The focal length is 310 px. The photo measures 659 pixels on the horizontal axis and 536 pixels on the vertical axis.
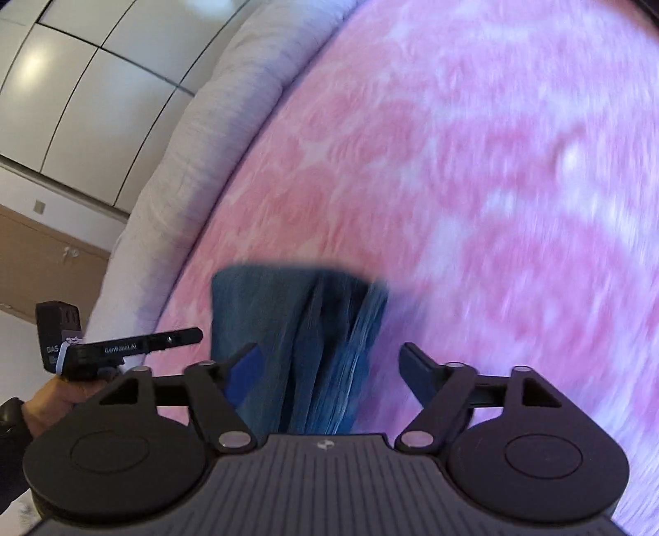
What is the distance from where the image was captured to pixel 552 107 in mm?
174

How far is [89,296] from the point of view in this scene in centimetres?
167.6

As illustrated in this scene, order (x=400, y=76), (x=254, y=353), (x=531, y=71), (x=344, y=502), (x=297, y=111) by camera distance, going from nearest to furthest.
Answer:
(x=344, y=502) → (x=254, y=353) → (x=531, y=71) → (x=400, y=76) → (x=297, y=111)

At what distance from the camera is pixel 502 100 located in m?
0.210

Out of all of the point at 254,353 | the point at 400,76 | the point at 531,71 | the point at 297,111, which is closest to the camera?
the point at 254,353

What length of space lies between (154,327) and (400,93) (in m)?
0.700

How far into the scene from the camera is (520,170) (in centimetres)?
19.0

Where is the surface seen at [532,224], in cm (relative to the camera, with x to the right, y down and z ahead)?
(13.8, -3.9, 17.7)

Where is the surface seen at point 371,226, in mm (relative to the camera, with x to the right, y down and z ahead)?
(36, -51, 281)

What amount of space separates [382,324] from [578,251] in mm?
161

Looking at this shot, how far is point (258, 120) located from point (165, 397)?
55.1 cm

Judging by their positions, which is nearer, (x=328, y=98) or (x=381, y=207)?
(x=381, y=207)

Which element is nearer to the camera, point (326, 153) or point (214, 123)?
point (326, 153)

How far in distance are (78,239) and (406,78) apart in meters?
2.024

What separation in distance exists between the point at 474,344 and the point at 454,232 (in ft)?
0.283

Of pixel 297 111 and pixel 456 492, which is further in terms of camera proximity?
pixel 297 111

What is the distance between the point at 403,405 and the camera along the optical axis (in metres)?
0.211

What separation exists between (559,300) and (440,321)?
0.289ft

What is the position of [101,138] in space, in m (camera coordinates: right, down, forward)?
(-1.238, -0.765, 1.166)

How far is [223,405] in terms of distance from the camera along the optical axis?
70 millimetres

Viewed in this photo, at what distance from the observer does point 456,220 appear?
22.3 centimetres

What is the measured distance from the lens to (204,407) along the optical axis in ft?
0.224

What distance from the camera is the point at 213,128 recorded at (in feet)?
1.610
